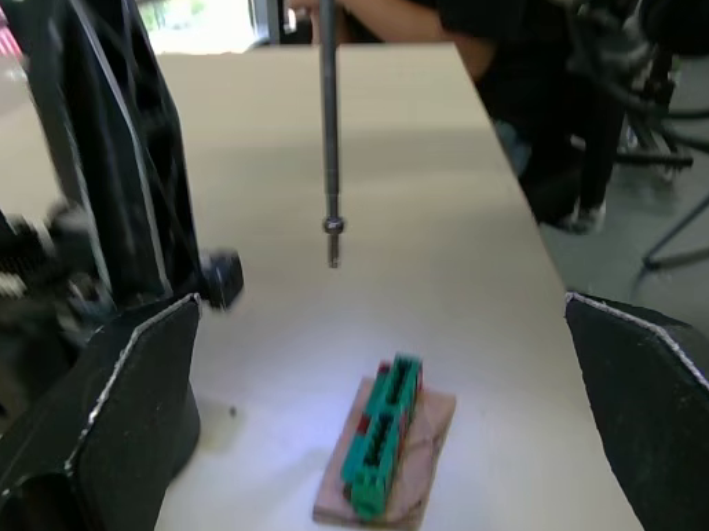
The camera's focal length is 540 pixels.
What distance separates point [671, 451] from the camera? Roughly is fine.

about 3in

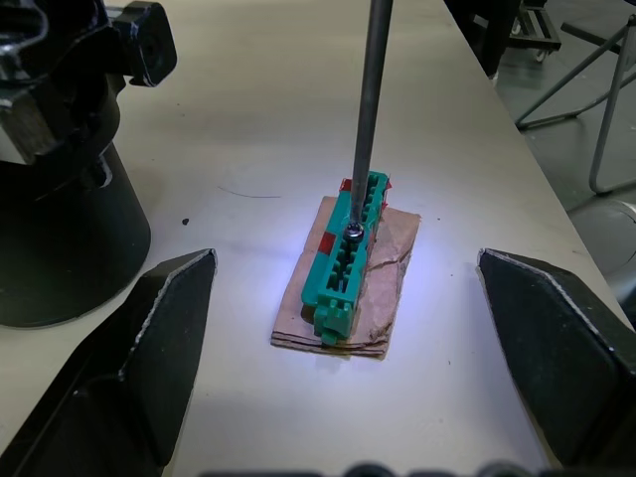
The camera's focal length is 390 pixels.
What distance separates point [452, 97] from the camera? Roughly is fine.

about 7in

